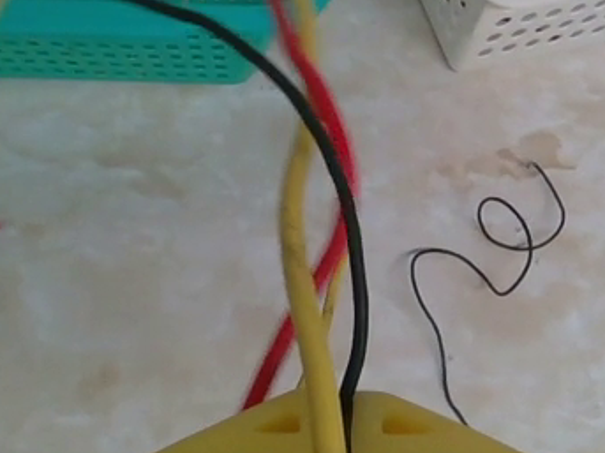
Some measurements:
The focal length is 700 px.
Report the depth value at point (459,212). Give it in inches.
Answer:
It's 14.5 inches away.
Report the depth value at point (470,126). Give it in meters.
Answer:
Around 0.387 meters.
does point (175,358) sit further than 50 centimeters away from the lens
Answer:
No.
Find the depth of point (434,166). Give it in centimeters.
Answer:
It's about 37.7 centimeters away.
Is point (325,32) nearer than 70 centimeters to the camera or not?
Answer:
Yes.
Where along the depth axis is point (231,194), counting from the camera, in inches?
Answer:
Its depth is about 14.4 inches.
